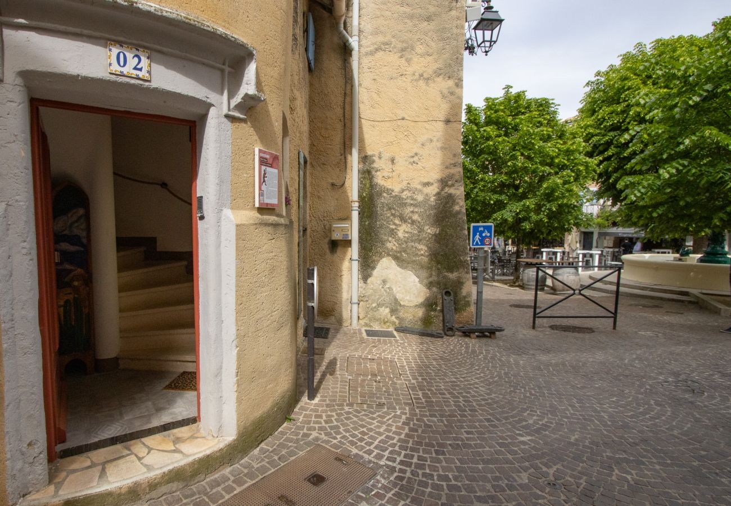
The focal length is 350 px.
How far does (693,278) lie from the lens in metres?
11.8

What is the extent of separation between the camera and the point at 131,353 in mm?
4289

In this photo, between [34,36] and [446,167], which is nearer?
[34,36]

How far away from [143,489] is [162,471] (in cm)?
14

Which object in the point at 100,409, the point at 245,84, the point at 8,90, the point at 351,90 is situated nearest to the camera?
the point at 8,90

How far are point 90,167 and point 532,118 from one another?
14613 millimetres

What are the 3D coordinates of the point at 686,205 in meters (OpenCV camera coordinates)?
(8.50, -1.26, 9.32)

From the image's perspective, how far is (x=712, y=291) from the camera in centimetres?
1114

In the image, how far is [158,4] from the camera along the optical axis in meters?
2.33

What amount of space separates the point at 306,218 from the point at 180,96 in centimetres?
395

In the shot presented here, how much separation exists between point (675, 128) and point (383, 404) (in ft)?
33.1

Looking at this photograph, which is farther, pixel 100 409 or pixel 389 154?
pixel 389 154

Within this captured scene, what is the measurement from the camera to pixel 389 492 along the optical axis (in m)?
2.61

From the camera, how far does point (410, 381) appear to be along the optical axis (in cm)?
458

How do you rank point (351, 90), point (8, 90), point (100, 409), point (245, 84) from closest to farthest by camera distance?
point (8, 90)
point (245, 84)
point (100, 409)
point (351, 90)

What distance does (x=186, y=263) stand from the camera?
5.33 metres

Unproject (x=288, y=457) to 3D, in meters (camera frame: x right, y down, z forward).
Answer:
(-0.65, 1.72, 2.95)

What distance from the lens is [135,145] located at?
5.30 meters

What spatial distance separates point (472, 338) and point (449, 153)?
3.55 meters

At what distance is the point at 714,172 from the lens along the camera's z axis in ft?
26.0

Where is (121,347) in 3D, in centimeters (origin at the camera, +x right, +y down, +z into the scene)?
(-298, 115, 429)

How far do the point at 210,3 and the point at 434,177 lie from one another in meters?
4.94

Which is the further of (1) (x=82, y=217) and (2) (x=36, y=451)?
(1) (x=82, y=217)
